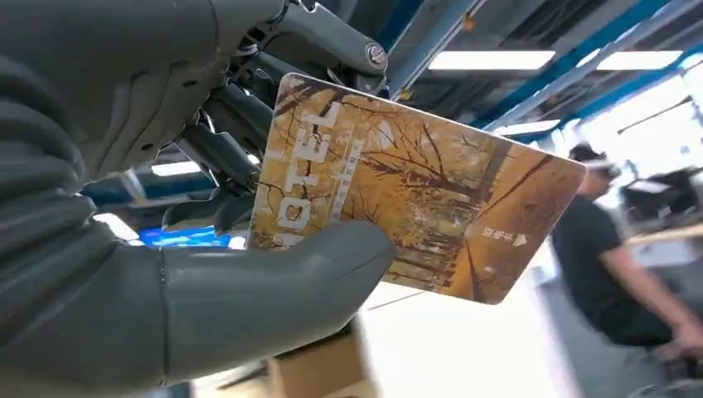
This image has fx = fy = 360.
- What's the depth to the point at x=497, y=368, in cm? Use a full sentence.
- Measured from the camera, the point at x=497, y=368 is 34.2 centimeters away.
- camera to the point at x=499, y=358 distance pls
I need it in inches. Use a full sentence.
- The point at x=499, y=358 sits 13.6 inches from the camera.
